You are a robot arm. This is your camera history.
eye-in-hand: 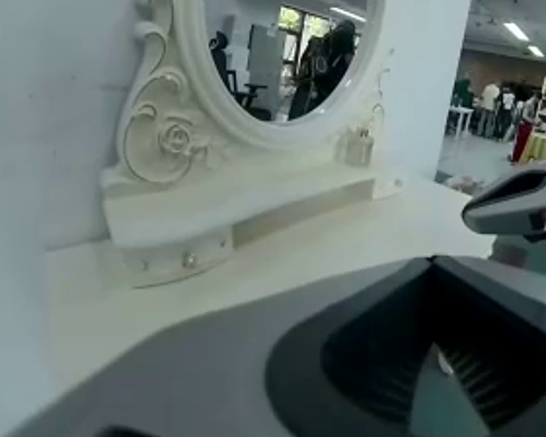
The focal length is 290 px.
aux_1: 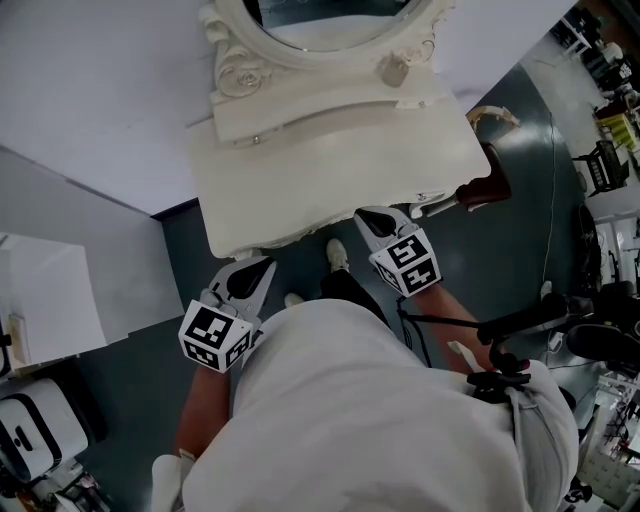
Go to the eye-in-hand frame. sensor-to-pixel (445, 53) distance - 93.1 cm
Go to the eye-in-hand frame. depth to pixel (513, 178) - 21.6 cm
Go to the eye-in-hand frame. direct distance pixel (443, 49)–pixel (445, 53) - 2.8 cm
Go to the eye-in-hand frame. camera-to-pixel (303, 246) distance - 62.2 cm
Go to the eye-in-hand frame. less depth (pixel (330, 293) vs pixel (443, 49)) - Pixel (330, 293)
